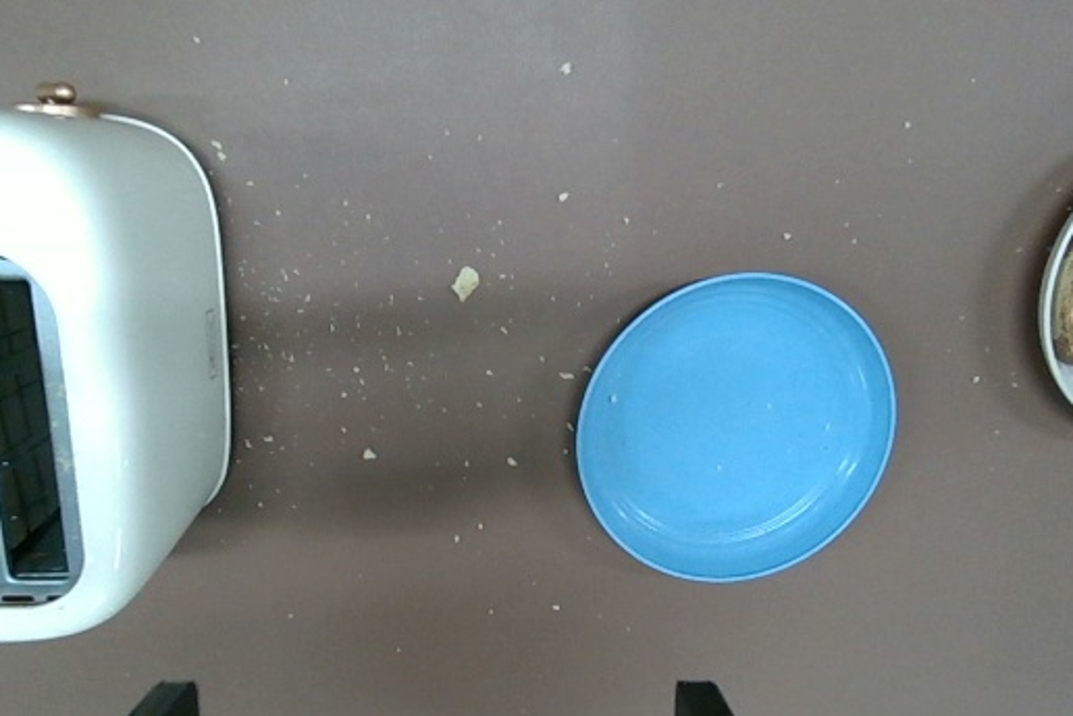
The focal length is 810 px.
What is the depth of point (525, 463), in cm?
51.3
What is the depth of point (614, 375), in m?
0.491
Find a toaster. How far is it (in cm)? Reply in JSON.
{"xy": [53, 229], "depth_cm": 29.9}
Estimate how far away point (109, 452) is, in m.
0.326
